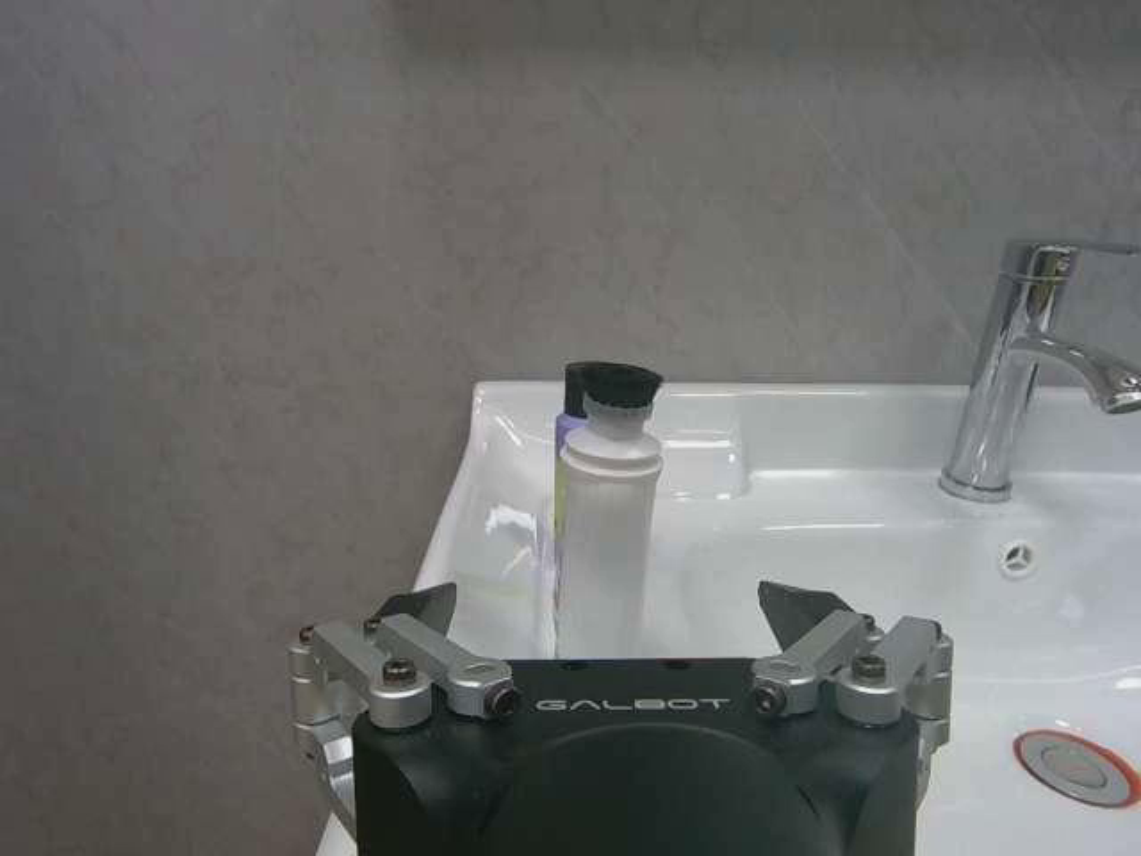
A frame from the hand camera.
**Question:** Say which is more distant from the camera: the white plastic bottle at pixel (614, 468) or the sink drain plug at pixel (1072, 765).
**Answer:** The sink drain plug.

